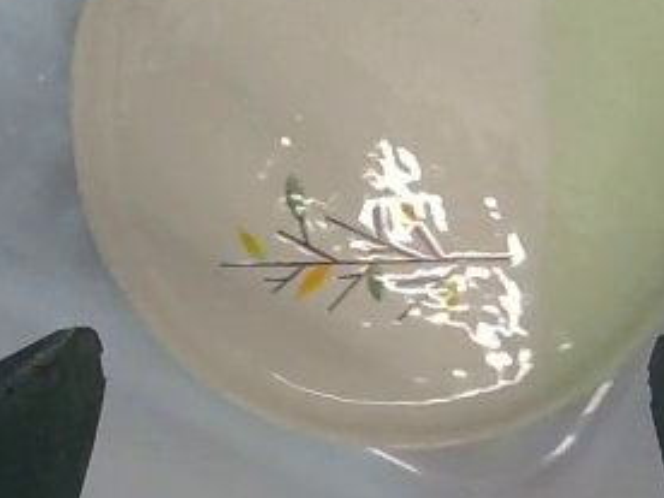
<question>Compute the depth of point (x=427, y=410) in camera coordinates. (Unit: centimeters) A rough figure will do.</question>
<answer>32 centimeters</answer>
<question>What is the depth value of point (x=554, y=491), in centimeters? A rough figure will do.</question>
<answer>33 centimeters</answer>
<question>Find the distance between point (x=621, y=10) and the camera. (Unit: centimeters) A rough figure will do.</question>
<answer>30 centimeters</answer>
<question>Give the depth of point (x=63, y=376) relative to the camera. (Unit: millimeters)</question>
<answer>137 millimeters</answer>
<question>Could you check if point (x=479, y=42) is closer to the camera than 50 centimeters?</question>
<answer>Yep</answer>
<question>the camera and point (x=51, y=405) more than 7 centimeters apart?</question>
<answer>Yep</answer>
